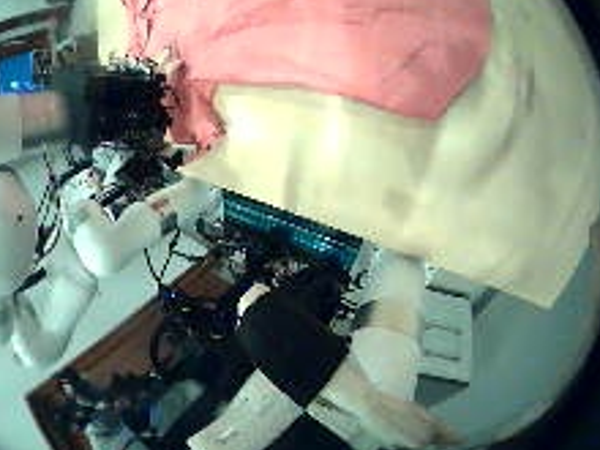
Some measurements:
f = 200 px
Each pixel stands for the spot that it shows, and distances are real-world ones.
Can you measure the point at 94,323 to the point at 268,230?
The segment joining the point at 94,323 and the point at 268,230 has a length of 160.6 cm.
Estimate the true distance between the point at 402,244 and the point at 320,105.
The distance of the point at 402,244 from the point at 320,105 is about 21.7 cm.
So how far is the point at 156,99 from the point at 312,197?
The vector from the point at 156,99 to the point at 312,197 has a length of 27.5 cm.
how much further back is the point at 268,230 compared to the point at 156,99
Relative to the point at 156,99, the point at 268,230 is further back by 24.9 cm.
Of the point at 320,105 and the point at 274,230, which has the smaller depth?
In this photo, of the point at 320,105 and the point at 274,230, the one closer to the camera is the point at 320,105.
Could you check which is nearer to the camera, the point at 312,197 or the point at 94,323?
Between the point at 312,197 and the point at 94,323, the one closer to the camera is the point at 312,197.
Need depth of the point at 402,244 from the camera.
The image puts the point at 402,244 at a depth of 29.1 cm.
